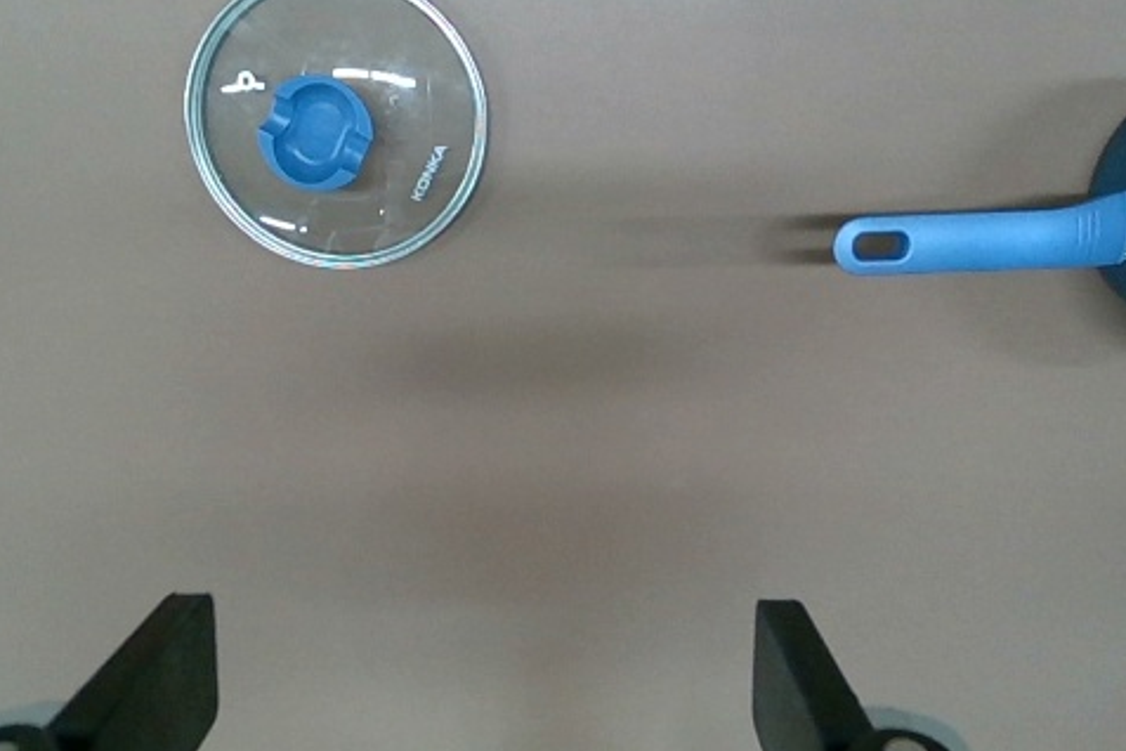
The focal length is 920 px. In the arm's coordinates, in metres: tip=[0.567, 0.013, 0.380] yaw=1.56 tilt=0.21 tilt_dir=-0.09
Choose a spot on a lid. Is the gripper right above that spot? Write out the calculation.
Lid: pixel (334, 95)
Going straight down, the gripper lands at: (539, 178)
Gap right in the picture ≈ -0.106 m
Gap up in the picture ≈ 0.056 m
Picture right, in the arm's axes = (cos(yaw), sin(yaw)) = (cos(1.56), sin(1.56)) = (0.011, 1.000)
Picture up, in the arm's axes = (-sin(yaw), cos(yaw)) = (-1.000, 0.011)
Move = gap right · picture right + gap up · picture up = -0.106 · (0.011, 1.000) + 0.056 · (-1.000, 0.011) = (-0.057, -0.105) m
Target = tip + move = (0.567, 0.013) + (-0.057, -0.105) = (0.510, -0.092) m
Length of the move = √((-0.057)² + (-0.105)²) = 0.119 m
Lined up (within 0.02 m)? 0.119 ≥ 0.02, so no
